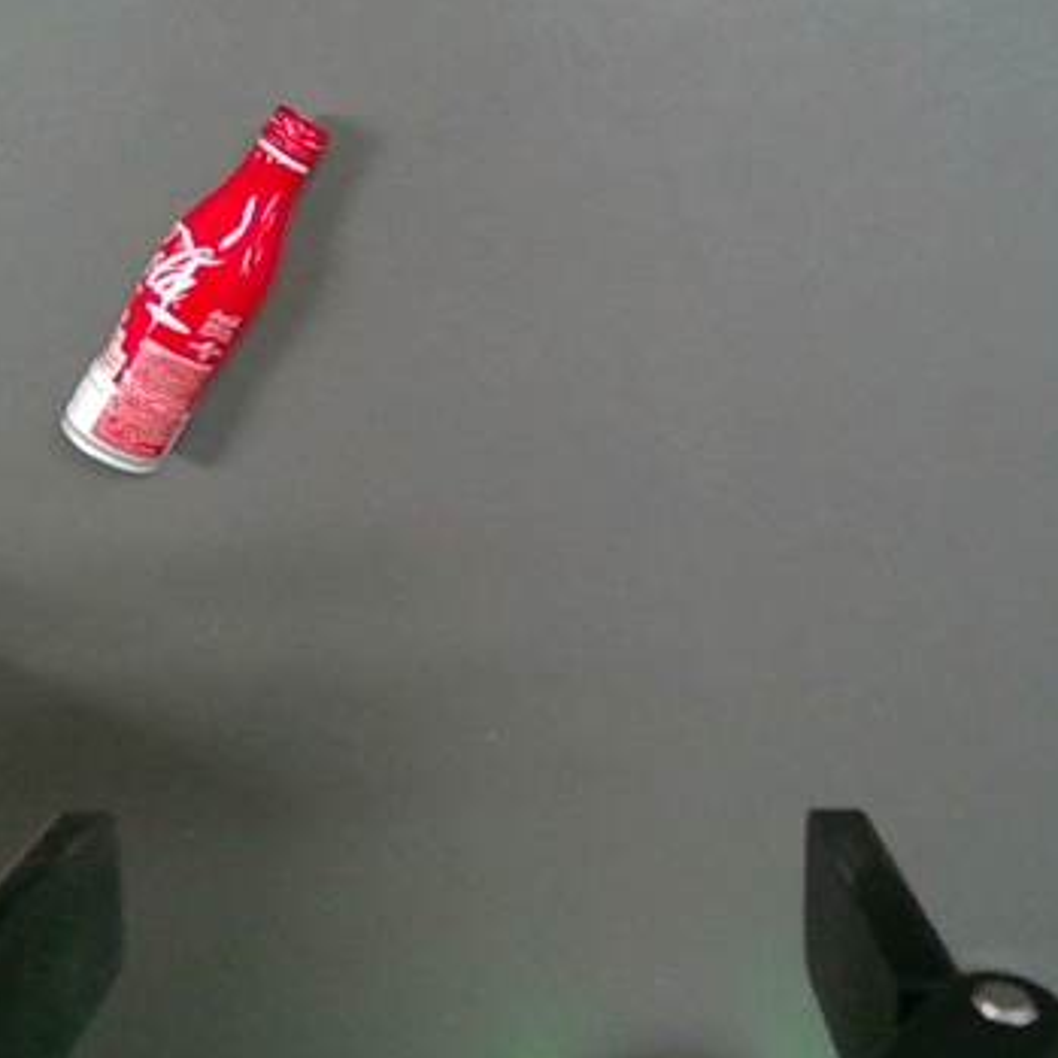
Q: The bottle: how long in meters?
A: 0.187 m
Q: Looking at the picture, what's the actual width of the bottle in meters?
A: 0.050 m
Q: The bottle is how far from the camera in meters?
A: 0.530 m
